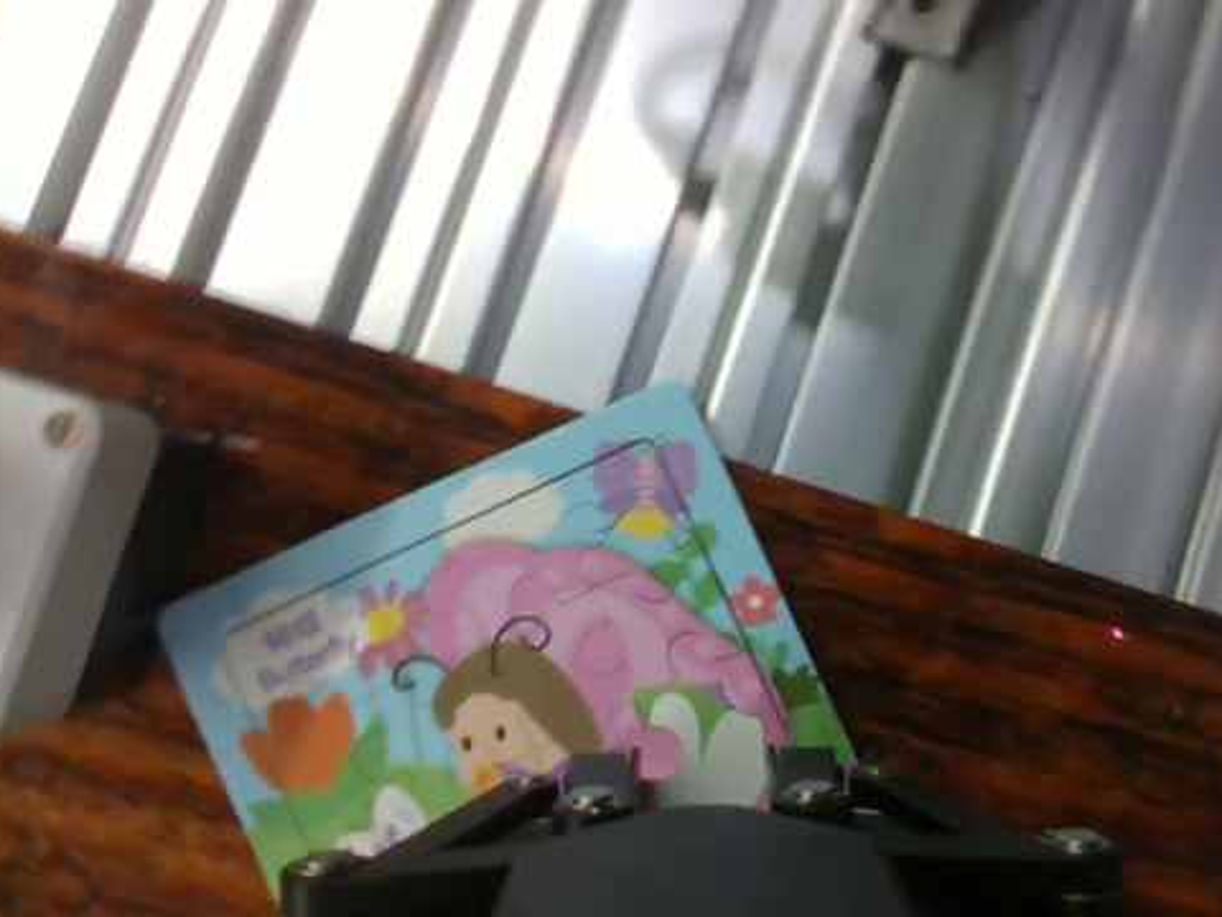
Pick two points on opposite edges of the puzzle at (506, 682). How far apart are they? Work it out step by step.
Actual size ≈ 14.8 cm
Edges: (234, 804), (766, 567)
Size in pixels = √((766 - 234)² + (804 - 567)²) = 582 px
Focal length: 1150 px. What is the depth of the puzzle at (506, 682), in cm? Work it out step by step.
Distance = focal length × actual size / size in pixels = 1150 × 14.8 / 582 = 29.2 cm
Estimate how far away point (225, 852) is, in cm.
29.6
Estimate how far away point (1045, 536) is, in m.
0.318
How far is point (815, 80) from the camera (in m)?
0.324
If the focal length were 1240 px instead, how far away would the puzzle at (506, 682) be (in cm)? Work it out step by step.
Distance = focal length × actual size / size in pixels = 1240 × 14.8 / 582 = 31.5 cm
